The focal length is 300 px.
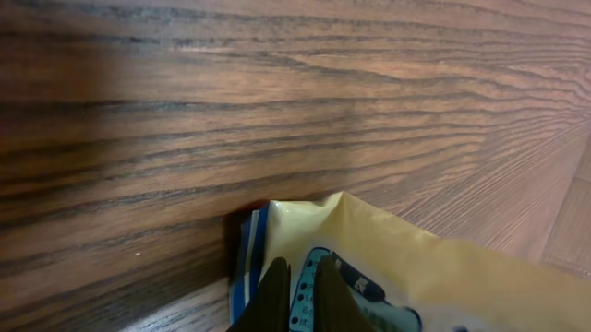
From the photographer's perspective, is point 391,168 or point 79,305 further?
point 391,168

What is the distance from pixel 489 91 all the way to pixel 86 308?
0.221 metres

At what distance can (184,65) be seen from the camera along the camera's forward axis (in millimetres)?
68

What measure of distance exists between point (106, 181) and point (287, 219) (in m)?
0.053

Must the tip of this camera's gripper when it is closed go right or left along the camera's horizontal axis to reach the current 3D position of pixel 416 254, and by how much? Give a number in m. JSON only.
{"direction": "right", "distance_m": 0.038}

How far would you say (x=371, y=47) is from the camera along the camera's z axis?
0.105m

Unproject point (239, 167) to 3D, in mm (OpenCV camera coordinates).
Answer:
(-16, 0, 86)

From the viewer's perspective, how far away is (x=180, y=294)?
0.281 feet

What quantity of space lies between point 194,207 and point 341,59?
65 mm

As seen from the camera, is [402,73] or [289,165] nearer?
[289,165]

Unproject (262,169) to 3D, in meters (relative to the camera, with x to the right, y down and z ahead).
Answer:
(-0.010, 0.001, 0.091)

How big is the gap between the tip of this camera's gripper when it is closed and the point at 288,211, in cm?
1.9

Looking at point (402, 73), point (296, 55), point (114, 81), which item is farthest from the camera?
point (402, 73)

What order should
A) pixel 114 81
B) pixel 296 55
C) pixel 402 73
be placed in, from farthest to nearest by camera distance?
pixel 402 73, pixel 296 55, pixel 114 81

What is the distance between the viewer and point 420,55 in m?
0.126

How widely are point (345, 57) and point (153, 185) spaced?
0.231 ft

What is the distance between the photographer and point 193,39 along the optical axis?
67mm

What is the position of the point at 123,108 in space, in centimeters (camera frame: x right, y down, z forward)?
(-3.6, -1.2, 6.3)

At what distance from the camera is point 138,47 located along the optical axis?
61 mm

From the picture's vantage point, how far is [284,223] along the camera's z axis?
0.321 feet

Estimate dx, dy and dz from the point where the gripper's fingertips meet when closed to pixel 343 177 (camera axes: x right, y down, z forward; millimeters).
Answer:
(19, -30, 22)

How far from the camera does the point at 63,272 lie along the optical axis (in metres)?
0.065

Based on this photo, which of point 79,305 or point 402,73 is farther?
point 402,73

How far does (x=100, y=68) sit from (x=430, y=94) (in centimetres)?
13.2

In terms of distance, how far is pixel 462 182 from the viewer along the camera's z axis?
0.203m

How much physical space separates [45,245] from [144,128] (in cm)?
3.1

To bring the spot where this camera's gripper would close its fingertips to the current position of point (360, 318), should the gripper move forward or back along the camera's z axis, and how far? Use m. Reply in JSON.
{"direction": "back", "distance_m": 0.036}
